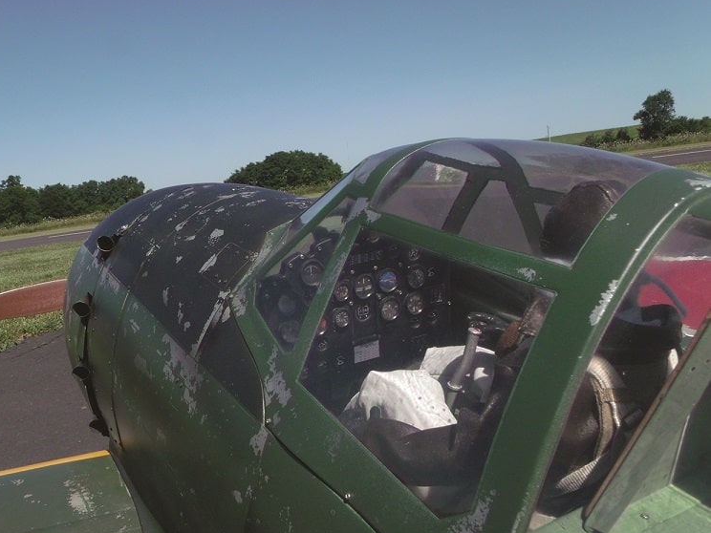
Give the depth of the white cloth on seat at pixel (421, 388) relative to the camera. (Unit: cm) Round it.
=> 217 centimeters
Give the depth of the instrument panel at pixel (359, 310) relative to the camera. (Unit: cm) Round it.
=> 265 centimeters
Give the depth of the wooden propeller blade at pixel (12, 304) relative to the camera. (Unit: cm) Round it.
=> 461 centimeters
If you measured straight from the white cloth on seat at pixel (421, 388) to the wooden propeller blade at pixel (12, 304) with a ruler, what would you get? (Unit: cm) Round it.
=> 306 centimeters
